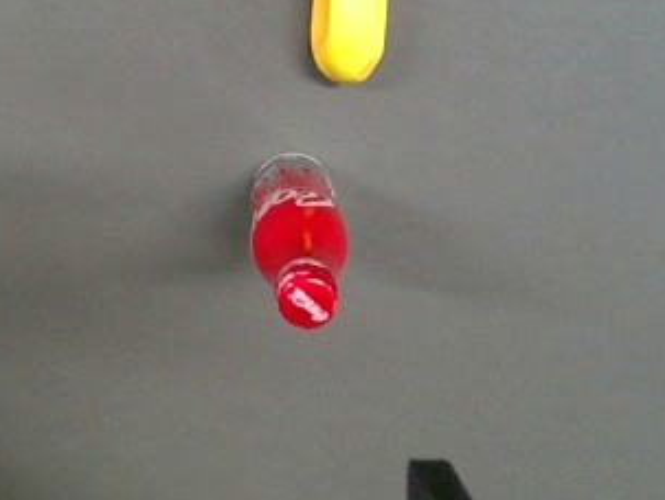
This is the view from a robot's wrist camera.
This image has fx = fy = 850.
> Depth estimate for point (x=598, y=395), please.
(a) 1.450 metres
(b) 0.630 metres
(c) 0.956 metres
b
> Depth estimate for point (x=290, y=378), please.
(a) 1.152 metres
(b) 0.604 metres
b
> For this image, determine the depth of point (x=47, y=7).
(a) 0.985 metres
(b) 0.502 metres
b
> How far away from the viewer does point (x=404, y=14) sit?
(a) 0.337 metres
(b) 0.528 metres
b
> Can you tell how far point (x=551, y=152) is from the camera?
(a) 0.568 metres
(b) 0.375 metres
a
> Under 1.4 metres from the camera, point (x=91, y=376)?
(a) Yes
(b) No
a
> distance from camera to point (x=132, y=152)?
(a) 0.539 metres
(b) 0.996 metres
a
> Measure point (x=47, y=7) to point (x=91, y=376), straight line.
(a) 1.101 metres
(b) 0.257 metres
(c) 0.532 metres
b
